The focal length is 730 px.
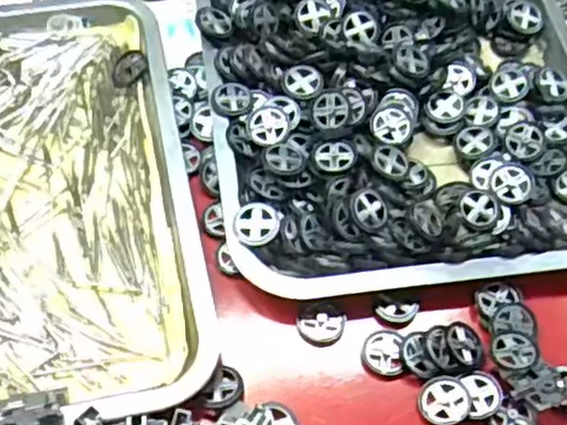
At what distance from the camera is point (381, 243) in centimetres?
42.9

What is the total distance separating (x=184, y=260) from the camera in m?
0.415

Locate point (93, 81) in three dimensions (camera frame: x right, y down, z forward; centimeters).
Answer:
(-12.9, -8.9, 50.6)

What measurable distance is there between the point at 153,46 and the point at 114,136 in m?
0.071

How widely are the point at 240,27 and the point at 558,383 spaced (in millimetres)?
307

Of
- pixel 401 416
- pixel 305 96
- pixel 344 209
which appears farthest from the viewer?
pixel 305 96

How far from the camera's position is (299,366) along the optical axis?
0.403 meters

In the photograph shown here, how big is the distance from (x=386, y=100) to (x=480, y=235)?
114 mm

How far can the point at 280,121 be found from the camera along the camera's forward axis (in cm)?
47.0

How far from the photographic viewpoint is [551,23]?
1.740 ft

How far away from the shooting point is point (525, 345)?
1.305 feet

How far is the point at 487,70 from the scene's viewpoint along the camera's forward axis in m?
0.518

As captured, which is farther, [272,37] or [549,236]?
[272,37]

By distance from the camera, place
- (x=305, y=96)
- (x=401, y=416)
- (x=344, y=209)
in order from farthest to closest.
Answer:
(x=305, y=96)
(x=344, y=209)
(x=401, y=416)

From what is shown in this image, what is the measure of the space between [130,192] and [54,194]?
1.82 inches

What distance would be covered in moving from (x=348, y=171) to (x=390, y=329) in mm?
102

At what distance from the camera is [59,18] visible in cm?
53.2

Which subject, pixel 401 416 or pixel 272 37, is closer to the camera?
pixel 401 416

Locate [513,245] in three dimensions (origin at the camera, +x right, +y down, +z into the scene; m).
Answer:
(0.135, 0.020, 0.428)

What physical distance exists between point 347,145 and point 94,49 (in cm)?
19.8

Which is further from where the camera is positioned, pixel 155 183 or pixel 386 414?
pixel 155 183

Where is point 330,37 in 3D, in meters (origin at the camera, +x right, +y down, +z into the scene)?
(0.033, -0.120, 0.512)

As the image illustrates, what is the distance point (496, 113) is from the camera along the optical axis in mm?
495
